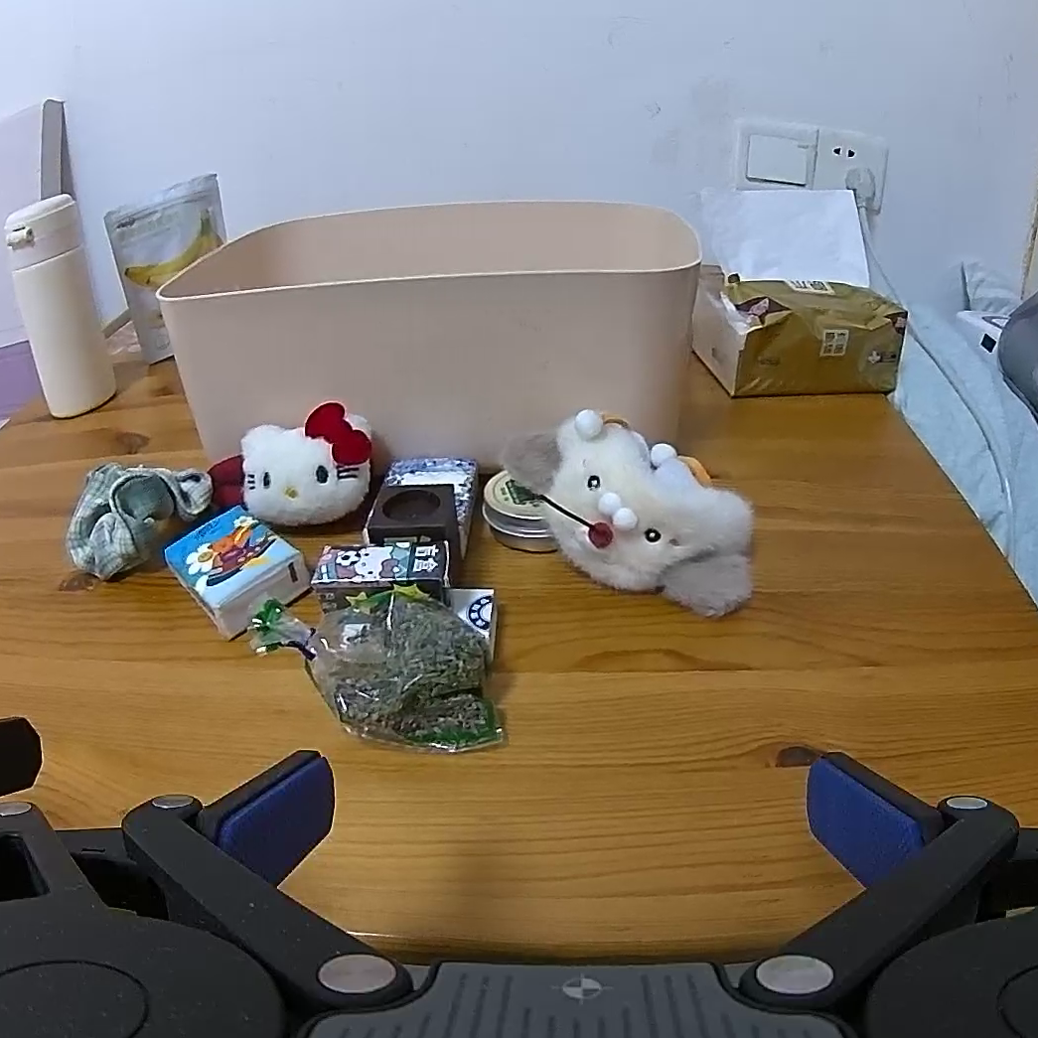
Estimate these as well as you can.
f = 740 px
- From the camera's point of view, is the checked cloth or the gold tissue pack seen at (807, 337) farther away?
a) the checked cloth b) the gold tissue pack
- b
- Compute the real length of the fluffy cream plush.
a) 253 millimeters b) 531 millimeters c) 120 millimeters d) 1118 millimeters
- c
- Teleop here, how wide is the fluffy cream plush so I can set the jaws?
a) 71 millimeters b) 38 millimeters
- a
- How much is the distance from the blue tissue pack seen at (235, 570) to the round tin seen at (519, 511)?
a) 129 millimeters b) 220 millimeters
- a
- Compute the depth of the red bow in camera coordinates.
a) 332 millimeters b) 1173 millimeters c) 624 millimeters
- a
